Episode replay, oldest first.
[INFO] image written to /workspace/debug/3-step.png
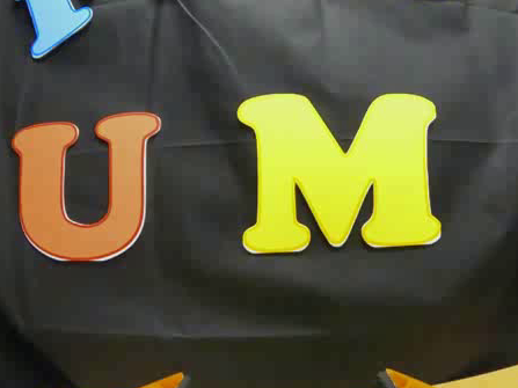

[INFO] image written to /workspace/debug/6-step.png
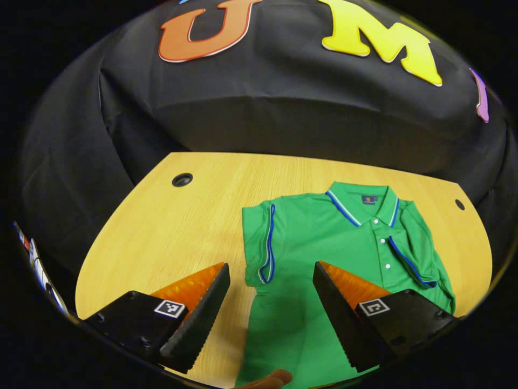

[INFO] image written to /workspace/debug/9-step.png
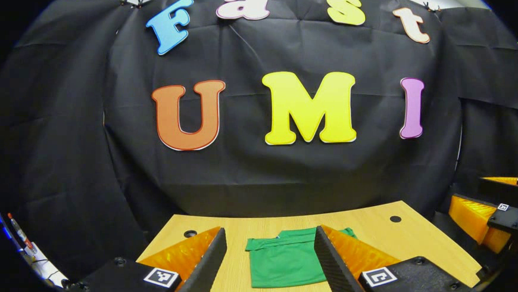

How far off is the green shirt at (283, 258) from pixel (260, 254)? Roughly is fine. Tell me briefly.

Approximately 3 inches.

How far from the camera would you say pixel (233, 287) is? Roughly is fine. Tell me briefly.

Estimated at 16 inches.

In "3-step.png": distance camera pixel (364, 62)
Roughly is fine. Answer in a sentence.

I'd estimate 25 inches.

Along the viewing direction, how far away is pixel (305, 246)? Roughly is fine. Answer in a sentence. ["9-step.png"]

The depth is 22 inches.

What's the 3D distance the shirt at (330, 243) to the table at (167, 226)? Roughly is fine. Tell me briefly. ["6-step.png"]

Around 11 inches, point to point.

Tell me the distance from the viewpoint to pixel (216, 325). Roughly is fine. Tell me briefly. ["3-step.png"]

Roughly 23 inches from the viewpoint.

